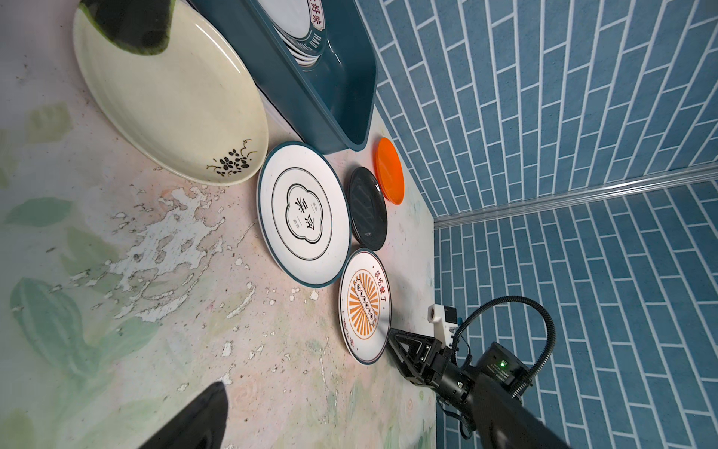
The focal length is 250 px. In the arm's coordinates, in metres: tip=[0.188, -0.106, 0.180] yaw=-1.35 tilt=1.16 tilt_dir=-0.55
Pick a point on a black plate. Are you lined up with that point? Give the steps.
Black plate: at (367, 208)
Where the gripper would land, going straight down: (142, 355)
Gap right in the picture ~ 0.328 m
Gap up in the picture ~ 0.213 m
Picture right, in the arm's axes = (cos(yaw), sin(yaw)) = (cos(-1.35), sin(-1.35)) = (0.219, -0.976)
Picture up, in the arm's axes = (-sin(yaw), cos(yaw)) = (0.976, 0.219)
Move = gap right * picture right + gap up * picture up = 0.328 * (0.219, -0.976) + 0.213 * (0.976, 0.219) = (0.280, -0.273) m
Target = tip + move = (0.188, -0.106) + (0.280, -0.273) = (0.468, -0.379) m
Distance to move = sqrt(0.280**2 + (-0.273)**2) = 0.391 m
Lined up (within 0.02 m)? 0.391 >= 0.02, so no
